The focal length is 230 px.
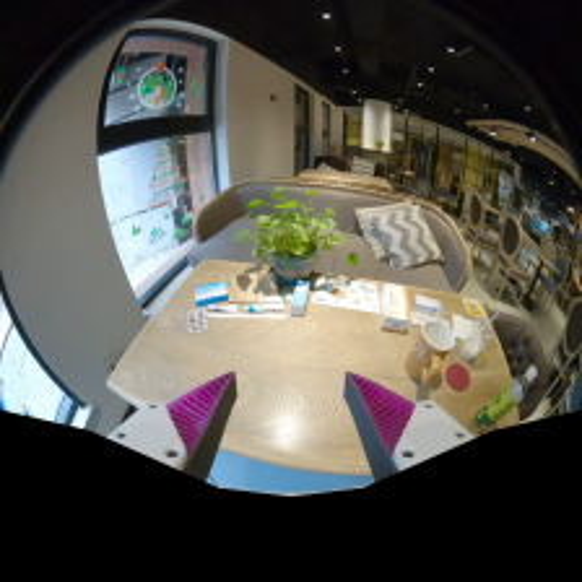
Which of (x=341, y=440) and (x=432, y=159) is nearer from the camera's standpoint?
(x=341, y=440)

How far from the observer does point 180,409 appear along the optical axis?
9.0 cm

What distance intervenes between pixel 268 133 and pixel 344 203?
156.1 cm

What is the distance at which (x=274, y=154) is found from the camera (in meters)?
2.50

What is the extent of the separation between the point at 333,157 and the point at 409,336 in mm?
3844

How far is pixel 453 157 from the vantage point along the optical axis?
4097mm

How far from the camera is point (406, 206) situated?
1.34 meters

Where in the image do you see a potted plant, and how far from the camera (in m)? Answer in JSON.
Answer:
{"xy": [294, 240], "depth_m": 0.634}

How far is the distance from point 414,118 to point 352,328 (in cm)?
646.0

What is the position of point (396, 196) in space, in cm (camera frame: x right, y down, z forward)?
(76.2, -68.7, 144.1)

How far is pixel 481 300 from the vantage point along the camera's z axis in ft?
5.86

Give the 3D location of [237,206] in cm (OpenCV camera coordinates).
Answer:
(-44.8, -68.2, 173.9)

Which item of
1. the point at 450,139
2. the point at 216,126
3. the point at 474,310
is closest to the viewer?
the point at 474,310

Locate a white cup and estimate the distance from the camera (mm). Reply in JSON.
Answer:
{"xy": [437, 331], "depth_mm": 447}

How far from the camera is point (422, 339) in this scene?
0.42 metres

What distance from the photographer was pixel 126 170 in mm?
849

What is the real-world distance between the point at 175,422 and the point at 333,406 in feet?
1.37

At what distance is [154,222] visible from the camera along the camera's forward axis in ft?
3.94

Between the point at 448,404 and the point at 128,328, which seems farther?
the point at 128,328
